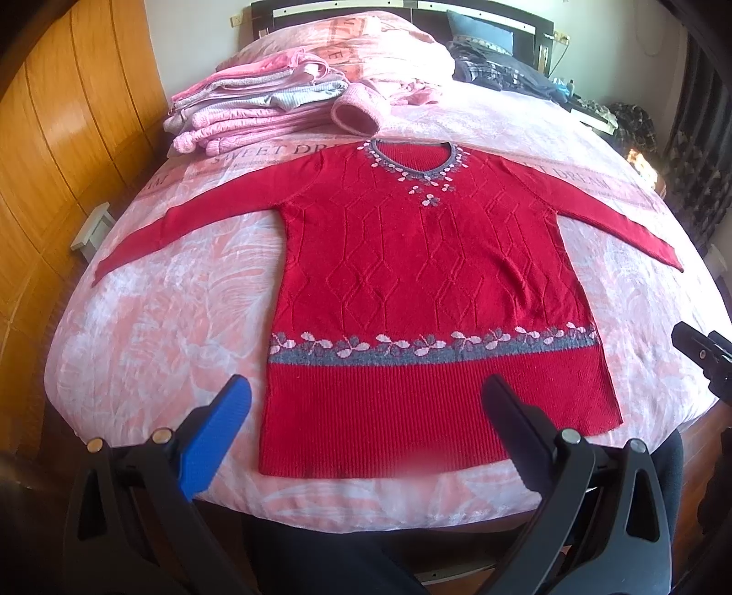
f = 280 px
Between pixel (153, 320) and pixel (404, 142), the one more in the foreground is pixel (153, 320).
The nearer to the camera, of pixel (296, 217) and pixel (537, 170), is pixel (296, 217).
Out of pixel (262, 158) and pixel (505, 337), closest to the camera is pixel (505, 337).
